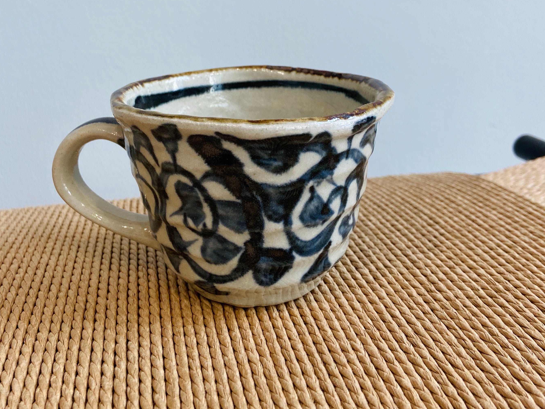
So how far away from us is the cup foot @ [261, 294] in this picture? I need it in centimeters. 25.0 cm
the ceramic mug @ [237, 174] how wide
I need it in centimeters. 9.9 cm
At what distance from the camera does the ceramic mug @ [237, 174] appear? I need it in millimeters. 223 mm
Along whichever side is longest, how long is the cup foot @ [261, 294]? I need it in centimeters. 4.4 cm
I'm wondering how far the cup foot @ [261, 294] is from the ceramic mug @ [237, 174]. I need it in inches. 2.0 in
